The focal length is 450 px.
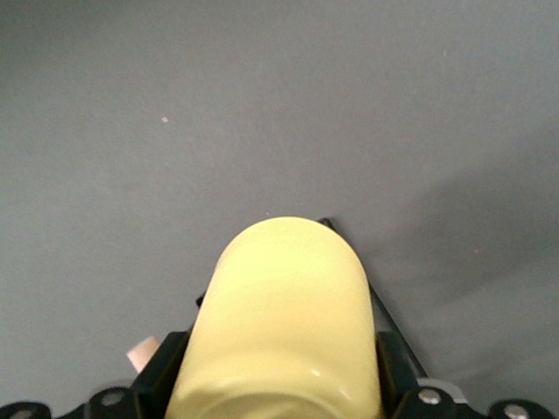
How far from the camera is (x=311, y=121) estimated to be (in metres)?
0.344

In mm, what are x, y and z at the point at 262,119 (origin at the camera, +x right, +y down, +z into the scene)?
(-13, -71, 352)

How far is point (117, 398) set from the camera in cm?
11.8

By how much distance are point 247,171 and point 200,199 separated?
0.047 meters

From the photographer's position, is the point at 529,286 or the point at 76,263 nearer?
the point at 529,286

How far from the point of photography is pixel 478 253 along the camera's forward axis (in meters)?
0.332

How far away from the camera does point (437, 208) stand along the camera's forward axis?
0.333 metres

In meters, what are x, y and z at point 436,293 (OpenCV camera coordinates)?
(0.122, 0.065, 0.344)

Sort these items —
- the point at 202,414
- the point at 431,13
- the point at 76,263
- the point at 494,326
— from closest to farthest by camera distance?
the point at 202,414 < the point at 431,13 < the point at 494,326 < the point at 76,263

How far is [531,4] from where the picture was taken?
0.295 m

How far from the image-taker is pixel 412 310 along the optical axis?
13.81 inches

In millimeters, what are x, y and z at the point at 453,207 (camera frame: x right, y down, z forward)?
(130, -1, 331)

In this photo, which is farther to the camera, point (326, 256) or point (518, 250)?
point (518, 250)

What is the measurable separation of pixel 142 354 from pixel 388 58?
9.96 inches

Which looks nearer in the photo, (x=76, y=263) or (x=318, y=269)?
(x=318, y=269)

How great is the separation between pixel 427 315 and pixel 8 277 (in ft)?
1.243

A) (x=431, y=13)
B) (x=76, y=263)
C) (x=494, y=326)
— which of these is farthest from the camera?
(x=76, y=263)

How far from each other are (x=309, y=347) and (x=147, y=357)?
115 millimetres

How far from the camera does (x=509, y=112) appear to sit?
12.22 inches

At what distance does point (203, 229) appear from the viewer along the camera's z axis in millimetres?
380

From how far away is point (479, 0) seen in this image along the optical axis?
0.302 meters

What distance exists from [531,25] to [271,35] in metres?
0.185
